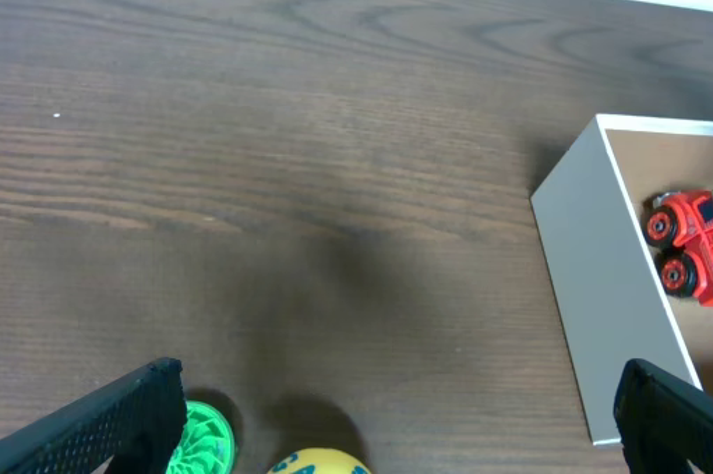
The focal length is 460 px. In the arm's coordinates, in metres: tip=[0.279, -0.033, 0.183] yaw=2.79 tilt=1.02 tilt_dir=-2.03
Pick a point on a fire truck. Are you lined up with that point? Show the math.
Fire truck: pixel (708, 225)
Where the gripper would land, going straight down: (336, 450)
Offset right in the image ~ 0.253 m
Offset up in the image ~ 0.148 m
Image right, in the arm's axes = (cos(yaw), sin(yaw)) = (cos(2.79), sin(2.79)) = (-0.939, 0.344)
Image up, in the arm's axes = (-sin(yaw), cos(yaw)) = (-0.344, -0.939)
Move = offset right * image right + offset up * image up = 0.253 * (-0.939, 0.344) + 0.148 * (-0.344, -0.939) = (-0.288, -0.052) m
Goal = tip + move = (0.279, -0.033) + (-0.288, -0.052) = (-0.009, -0.085) m
Length of the move = sqrt((-0.288)**2 + (-0.052)**2) = 0.293 m
Lined up (within 0.02 m)? 0.293 >= 0.02, so no
